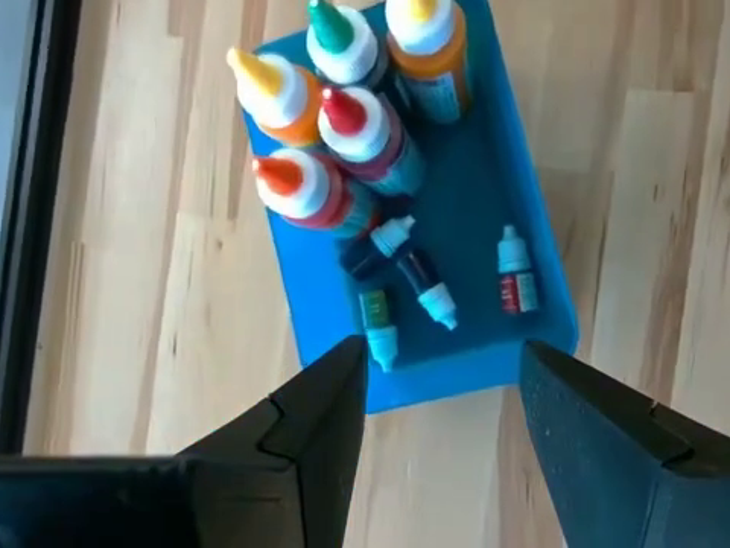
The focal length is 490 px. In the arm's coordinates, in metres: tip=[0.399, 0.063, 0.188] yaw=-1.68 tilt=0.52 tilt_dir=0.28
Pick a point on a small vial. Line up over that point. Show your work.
Small vial: pixel (517, 283)
Spot straight below the gripper: (492, 352)
Error right in the image ~ 0.015 m
Error up in the image ~ 0.036 m
Image right, in the arm's axes = (cos(yaw), sin(yaw)) = (cos(-1.68), sin(-1.68)) = (-0.109, -0.994)
Image up, in the arm's axes = (-sin(yaw), cos(yaw)) = (0.994, -0.109)
Move = error right * image right + error up * image up = 0.015 * (-0.109, -0.994) + 0.036 * (0.994, -0.109) = (0.034, -0.019) m
Goal = tip + move = (0.399, 0.063) + (0.034, -0.019) = (0.433, 0.044) m
Distance to move = sqrt(0.034**2 + (-0.019)**2) = 0.039 m
Lined up before moving (within 0.02 m)? 0.039 >= 0.02, so no
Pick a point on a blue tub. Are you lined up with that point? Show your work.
Blue tub: pixel (457, 363)
Spot straight below the gripper: (492, 352)
Error right in the image ~ -0.019 m
Error up in the image ~ -0.006 m
Image right, in the arm's axes = (cos(yaw), sin(yaw)) = (cos(-1.68), sin(-1.68)) = (-0.109, -0.994)
Image up, in the arm's axes = (-sin(yaw), cos(yaw)) = (0.994, -0.109)
Move = error right * image right + error up * image up = -0.019 * (-0.109, -0.994) + (-0.006) * (0.994, -0.109) = (-0.004, 0.020) m
Goal = tip + move = (0.399, 0.063) + (-0.004, 0.020) = (0.395, 0.083) m
Distance to move = sqrt((-0.004)**2 + 0.020**2) = 0.02040 m
Lined up (within 0.02 m)? 0.02040 >= 0.02, so no
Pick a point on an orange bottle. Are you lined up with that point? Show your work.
Orange bottle: pixel (440, 25)
Spot straight below the gripper: (492, 352)
Error right in the image ~ -0.011 m
Error up in the image ~ 0.130 m
Image right, in the arm's axes = (cos(yaw), sin(yaw)) = (cos(-1.68), sin(-1.68)) = (-0.109, -0.994)
Image up, in the arm's axes = (-sin(yaw), cos(yaw)) = (0.994, -0.109)
Move = error right * image right + error up * image up = -0.011 * (-0.109, -0.994) + 0.130 * (0.994, -0.109) = (0.130, -0.003) m
Goal = tip + move = (0.399, 0.063) + (0.130, -0.003) = (0.529, 0.060) m
Distance to move = sqrt(0.130**2 + (-0.003)**2) = 0.130 m
Lined up (within 0.02 m)? 0.130 >= 0.02, so no
